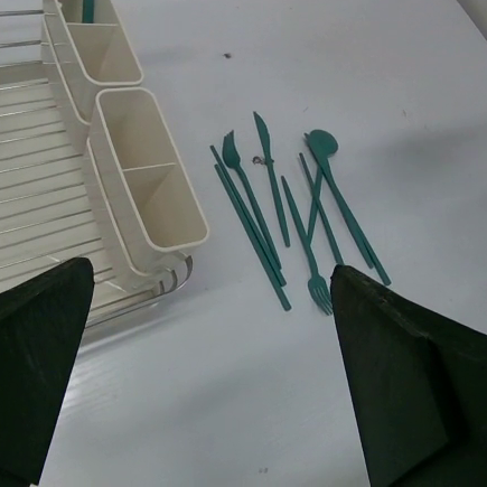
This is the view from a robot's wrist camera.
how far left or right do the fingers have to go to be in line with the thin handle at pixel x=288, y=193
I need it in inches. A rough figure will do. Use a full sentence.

Laterally, the thin handle at pixel x=288, y=193 lies away from the gripper tips by 3 inches to the right.

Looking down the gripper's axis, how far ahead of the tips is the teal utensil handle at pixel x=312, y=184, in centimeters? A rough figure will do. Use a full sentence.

Only counting the approach direction, the teal utensil handle at pixel x=312, y=184 is forward of the fingertip plane by 31 centimeters.

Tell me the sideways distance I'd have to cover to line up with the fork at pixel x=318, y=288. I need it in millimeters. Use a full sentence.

The side offset from the fingertips to the fork at pixel x=318, y=288 works out to 108 millimeters to the right.

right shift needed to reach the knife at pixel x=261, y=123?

yes

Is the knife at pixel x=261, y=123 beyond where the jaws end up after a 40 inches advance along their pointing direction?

no

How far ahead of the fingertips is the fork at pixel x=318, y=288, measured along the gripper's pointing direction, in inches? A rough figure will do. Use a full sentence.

Measured along the approach axis, the fingertips are short of the fork at pixel x=318, y=288 by 7 inches.

